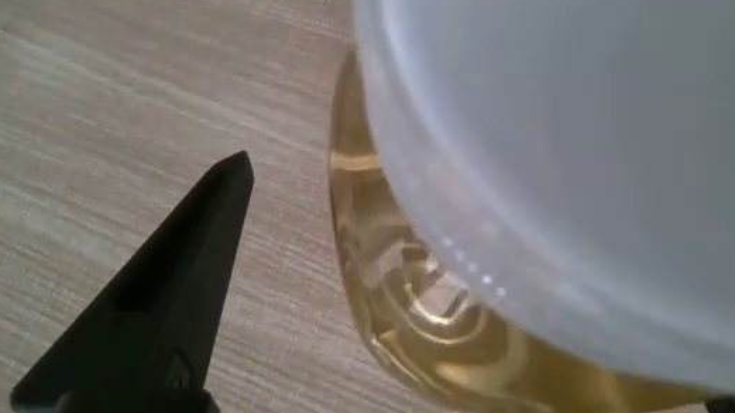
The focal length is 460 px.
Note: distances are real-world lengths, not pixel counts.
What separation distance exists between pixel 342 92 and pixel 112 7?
134mm

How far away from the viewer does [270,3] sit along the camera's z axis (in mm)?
224

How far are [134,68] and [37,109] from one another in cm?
5.2

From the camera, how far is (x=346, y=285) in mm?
189

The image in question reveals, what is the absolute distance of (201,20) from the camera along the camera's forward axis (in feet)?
0.746

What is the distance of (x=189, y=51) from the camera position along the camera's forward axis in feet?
0.736

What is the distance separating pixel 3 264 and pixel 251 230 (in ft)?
0.381

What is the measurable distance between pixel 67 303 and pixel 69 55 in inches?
4.83

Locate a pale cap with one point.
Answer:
(617, 136)

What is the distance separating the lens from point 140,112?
0.221 meters

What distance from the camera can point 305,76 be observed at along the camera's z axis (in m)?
0.212

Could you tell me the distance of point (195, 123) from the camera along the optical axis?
21.5cm

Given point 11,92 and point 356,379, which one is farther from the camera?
point 11,92

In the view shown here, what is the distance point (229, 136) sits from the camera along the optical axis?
0.693ft

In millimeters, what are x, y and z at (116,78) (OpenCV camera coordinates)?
(-122, -63, 228)

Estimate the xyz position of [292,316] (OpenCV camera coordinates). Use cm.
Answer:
(-3.0, 4.4, 19.0)
